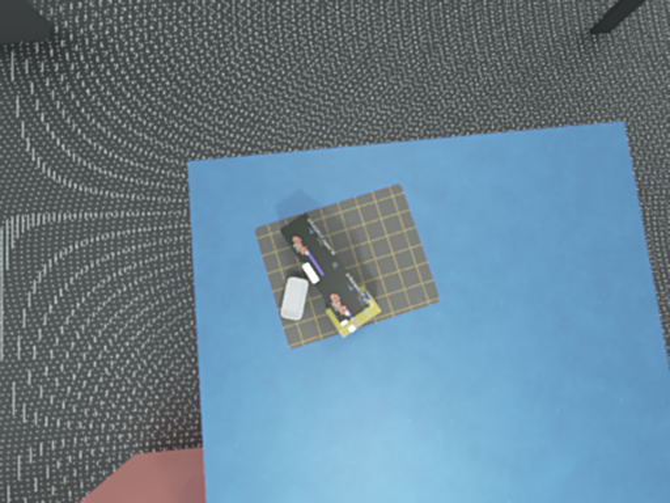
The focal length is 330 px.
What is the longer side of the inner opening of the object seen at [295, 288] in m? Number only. 0.085
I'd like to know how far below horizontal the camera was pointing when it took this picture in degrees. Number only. 85
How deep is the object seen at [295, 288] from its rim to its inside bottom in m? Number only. 0.013
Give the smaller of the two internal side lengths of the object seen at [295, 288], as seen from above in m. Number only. 0.039
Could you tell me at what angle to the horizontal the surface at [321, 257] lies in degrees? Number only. 17
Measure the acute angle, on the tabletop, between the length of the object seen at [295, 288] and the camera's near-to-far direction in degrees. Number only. 12
